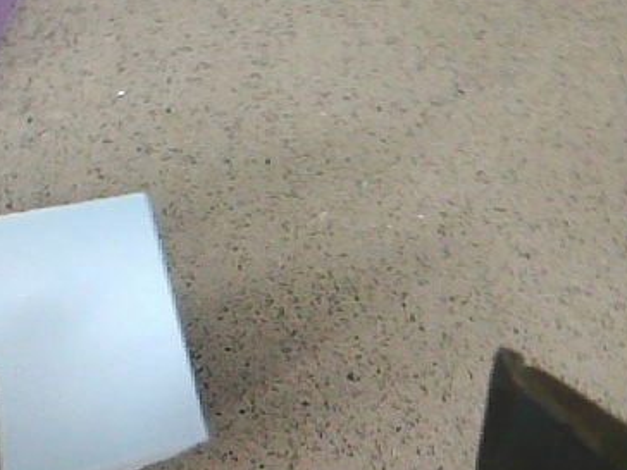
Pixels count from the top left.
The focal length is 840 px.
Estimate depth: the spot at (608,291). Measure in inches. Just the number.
14.8

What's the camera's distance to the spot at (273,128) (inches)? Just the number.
13.9

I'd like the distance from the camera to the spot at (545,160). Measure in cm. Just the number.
38.8

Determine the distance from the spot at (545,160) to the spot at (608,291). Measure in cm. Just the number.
6.3

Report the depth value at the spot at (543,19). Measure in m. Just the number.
0.416

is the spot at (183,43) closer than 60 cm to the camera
Yes

